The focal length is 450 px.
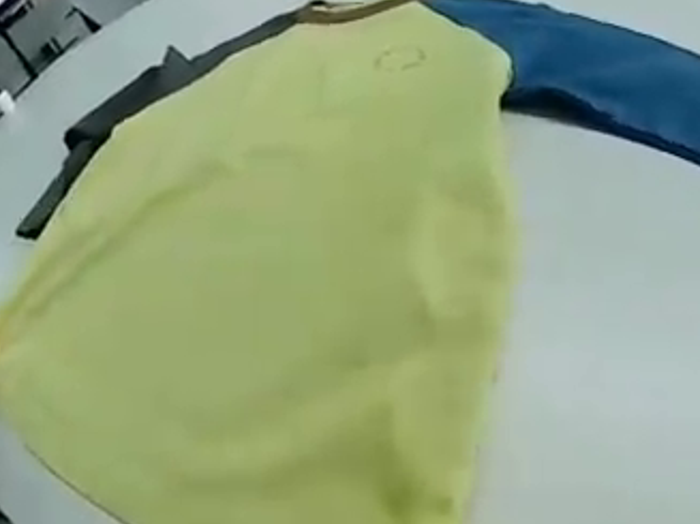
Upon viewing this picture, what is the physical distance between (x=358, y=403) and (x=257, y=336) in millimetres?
53

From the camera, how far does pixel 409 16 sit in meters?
0.315

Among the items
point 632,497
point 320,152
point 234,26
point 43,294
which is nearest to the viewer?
point 632,497

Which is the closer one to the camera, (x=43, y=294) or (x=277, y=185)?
(x=277, y=185)

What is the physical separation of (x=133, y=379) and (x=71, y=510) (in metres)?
0.069

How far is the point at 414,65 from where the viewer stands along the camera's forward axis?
0.833 feet

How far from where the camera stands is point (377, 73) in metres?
0.259

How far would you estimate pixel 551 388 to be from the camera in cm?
12.0

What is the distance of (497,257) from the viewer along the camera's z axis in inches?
6.02

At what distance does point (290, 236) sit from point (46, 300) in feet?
0.631

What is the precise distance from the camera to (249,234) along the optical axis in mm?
205

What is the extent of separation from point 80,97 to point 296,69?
0.521m

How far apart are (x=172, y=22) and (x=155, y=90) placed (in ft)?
1.311

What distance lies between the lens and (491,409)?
0.122 m

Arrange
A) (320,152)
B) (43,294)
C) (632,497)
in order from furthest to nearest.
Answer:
(43,294), (320,152), (632,497)

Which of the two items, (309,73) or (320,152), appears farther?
(309,73)

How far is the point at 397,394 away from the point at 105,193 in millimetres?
277

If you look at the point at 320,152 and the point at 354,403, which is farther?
the point at 320,152

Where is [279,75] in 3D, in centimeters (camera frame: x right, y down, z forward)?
(-5.5, -13.9, 31.2)

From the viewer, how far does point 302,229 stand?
0.635 ft

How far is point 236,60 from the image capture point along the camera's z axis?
1.223ft

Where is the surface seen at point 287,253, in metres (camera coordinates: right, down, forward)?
(-0.026, -0.004, 0.188)

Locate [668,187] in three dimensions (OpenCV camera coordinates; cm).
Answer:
(12.9, -3.9, 15.2)
